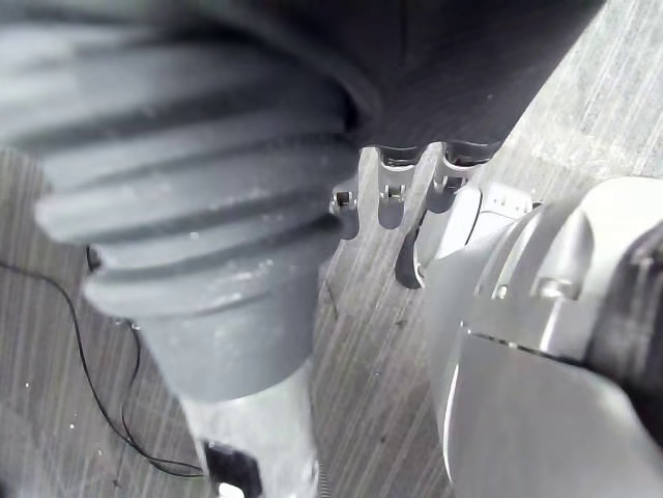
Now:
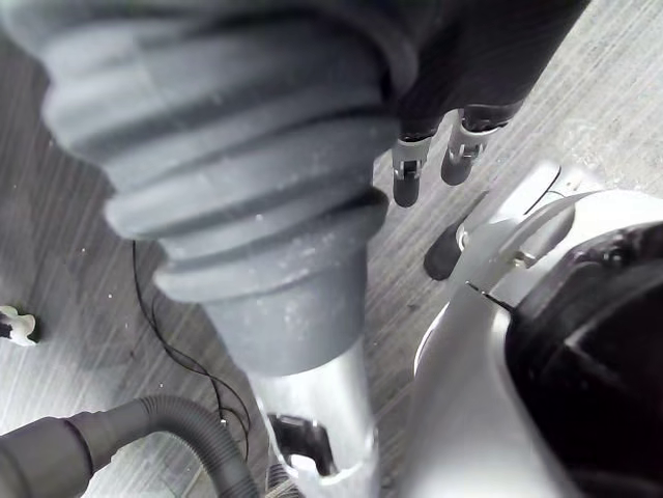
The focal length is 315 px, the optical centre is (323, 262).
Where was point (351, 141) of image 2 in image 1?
moved
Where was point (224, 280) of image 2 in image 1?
moved
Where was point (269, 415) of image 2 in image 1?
on the gripper
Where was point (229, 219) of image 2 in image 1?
moved
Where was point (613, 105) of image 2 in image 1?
hidden
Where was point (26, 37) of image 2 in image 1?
out of view
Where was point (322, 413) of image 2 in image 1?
moved
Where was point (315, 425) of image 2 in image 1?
moved
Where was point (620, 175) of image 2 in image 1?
[539, 141]
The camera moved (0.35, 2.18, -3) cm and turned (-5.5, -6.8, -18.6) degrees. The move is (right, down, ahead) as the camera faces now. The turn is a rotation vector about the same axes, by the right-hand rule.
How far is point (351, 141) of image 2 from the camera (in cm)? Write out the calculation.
In image 1: it moved, so can't triangulate
Estimated depth ≈ 5.1 cm
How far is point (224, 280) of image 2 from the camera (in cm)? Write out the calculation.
In image 1: it moved, so can't triangulate
Estimated depth ≈ 5.1 cm
